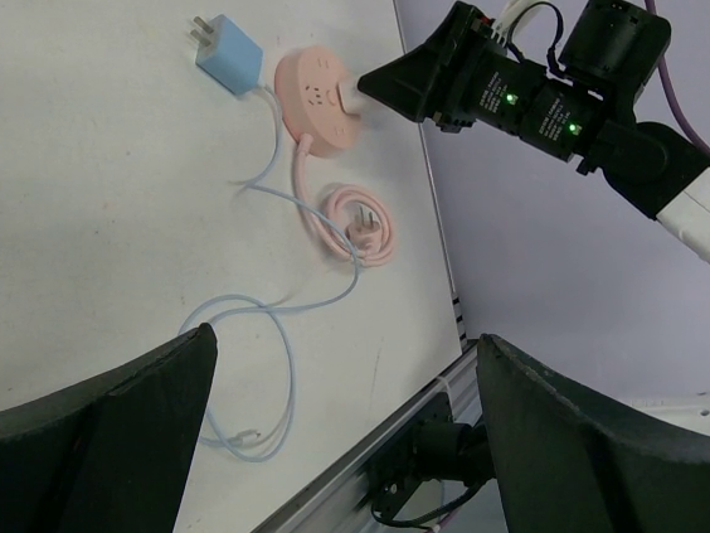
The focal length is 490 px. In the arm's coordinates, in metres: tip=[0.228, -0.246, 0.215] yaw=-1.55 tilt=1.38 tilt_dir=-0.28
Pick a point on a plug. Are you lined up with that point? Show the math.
Plug: pixel (228, 53)
Going straight down, the gripper lands at: (25, 382)
Gap right in the picture ≈ 0.069 m
Gap up in the picture ≈ 0.255 m
Picture right, in the arm's axes = (cos(yaw), sin(yaw)) = (cos(-1.55), sin(-1.55)) = (0.021, -1.000)
Picture up, in the arm's axes = (-sin(yaw), cos(yaw)) = (1.000, 0.021)
Move = gap right · picture right + gap up · picture up = 0.069 · (0.021, -1.000) + 0.255 · (1.000, 0.021) = (0.256, -0.064) m
Goal = tip + move = (0.228, -0.246) + (0.256, -0.064) = (0.484, -0.310) m
Distance to move = √(0.256² + (-0.064)²) = 0.264 m
Lined up (within 0.02 m)? 0.264 ≥ 0.02, so no
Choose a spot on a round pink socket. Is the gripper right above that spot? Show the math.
Round pink socket: pixel (309, 77)
Going straight down, the gripper lands at: (25, 382)
Gap right in the picture ≈ 0.166 m
Gap up in the picture ≈ 0.306 m
Picture right, in the arm's axes = (cos(yaw), sin(yaw)) = (cos(-1.55), sin(-1.55)) = (0.021, -1.000)
Picture up, in the arm's axes = (-sin(yaw), cos(yaw)) = (1.000, 0.021)
Move = gap right · picture right + gap up · picture up = 0.166 · (0.021, -1.000) + 0.306 · (1.000, 0.021) = (0.309, -0.160) m
Goal = tip + move = (0.228, -0.246) + (0.309, -0.160) = (0.537, -0.406) m
Distance to move = √(0.309² + (-0.160)²) = 0.348 m
Lined up (within 0.02 m)? 0.348 ≥ 0.02, so no
